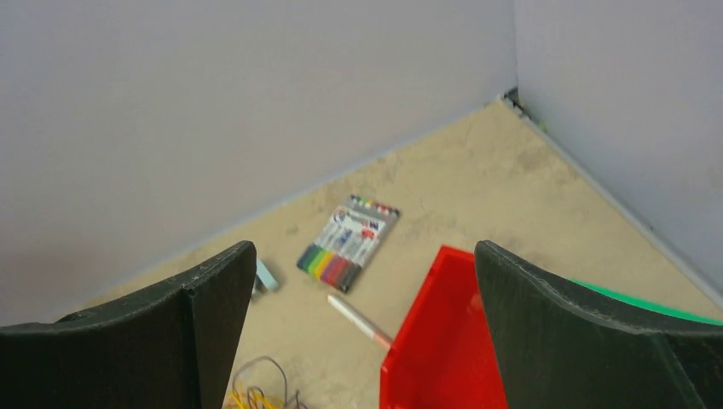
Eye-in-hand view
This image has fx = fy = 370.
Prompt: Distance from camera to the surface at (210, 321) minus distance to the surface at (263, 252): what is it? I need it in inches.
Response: -19.1 inches

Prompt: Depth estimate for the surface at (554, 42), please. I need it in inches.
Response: 18.6 inches

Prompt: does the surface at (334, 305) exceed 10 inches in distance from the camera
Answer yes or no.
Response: Yes

